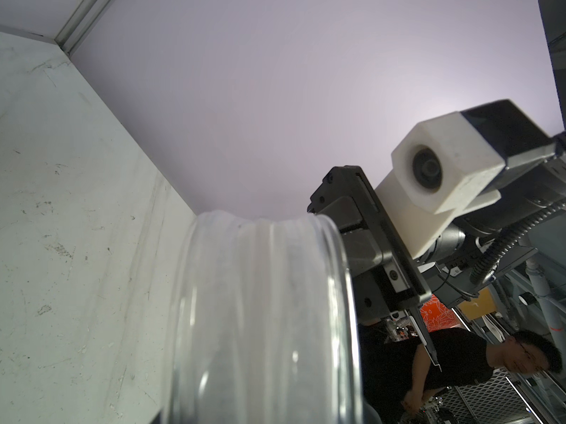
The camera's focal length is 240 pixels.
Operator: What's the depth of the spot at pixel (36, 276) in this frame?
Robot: It's about 11.8 inches away.
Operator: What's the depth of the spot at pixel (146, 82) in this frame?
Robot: It's about 24.5 inches away.
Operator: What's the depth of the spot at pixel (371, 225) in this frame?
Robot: It's about 6.5 inches away.
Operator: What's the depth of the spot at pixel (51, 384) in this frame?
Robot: It's about 10.5 inches away.
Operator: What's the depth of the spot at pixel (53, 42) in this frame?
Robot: It's about 21.3 inches away.
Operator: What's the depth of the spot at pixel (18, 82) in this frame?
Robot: It's about 16.0 inches away.
